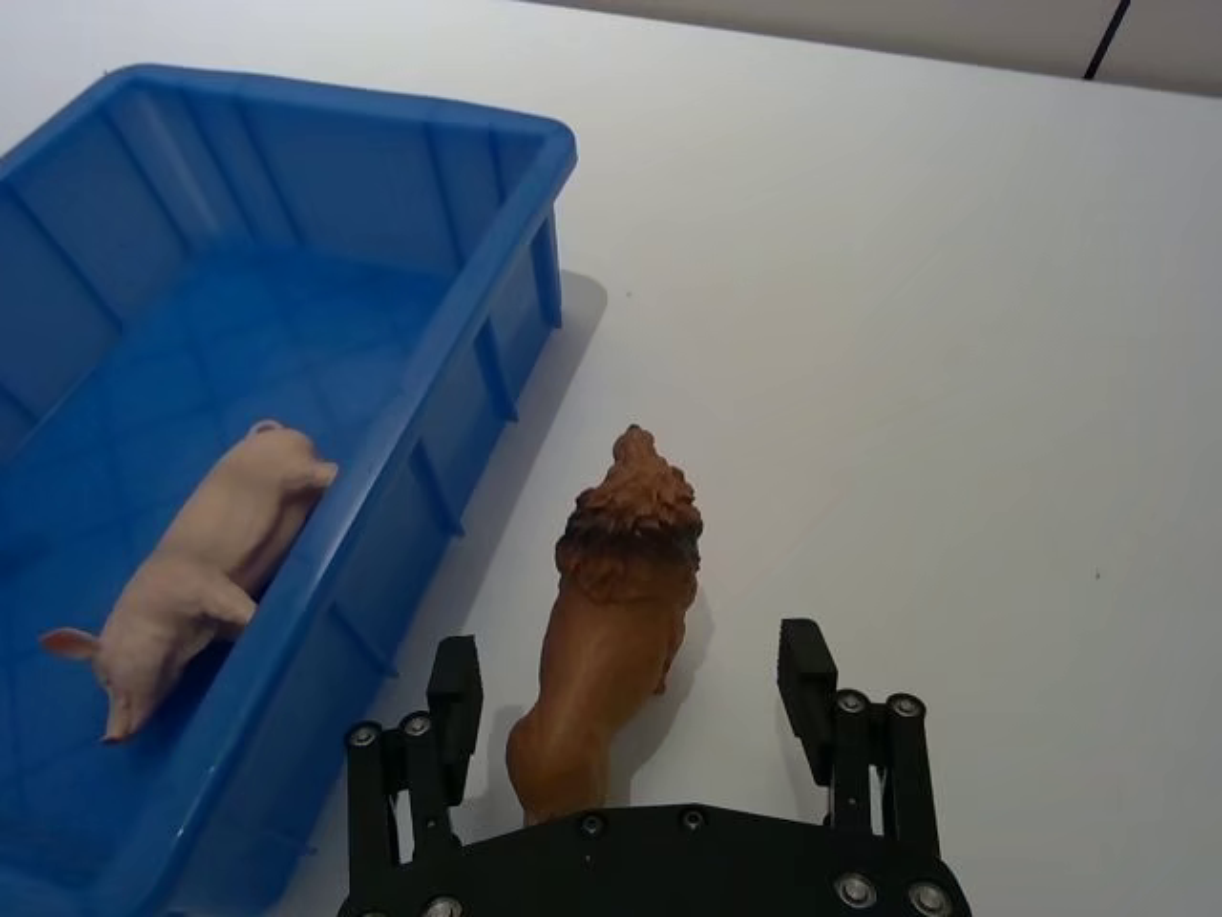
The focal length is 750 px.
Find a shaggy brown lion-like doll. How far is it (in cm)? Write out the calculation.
Position in the image: (621, 612)
Edges: (550, 616), (678, 648)
Size in the image = sqrt((678 - 550)**2 + (648 - 616)**2) = 132 px
Physical size ~ 3.1 cm
Depth = focal length * physical size / size in the image = 750 * 3.1 / 132 = 17.6 cm
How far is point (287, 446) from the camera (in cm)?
22.0
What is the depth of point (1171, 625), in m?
0.215
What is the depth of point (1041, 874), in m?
0.179
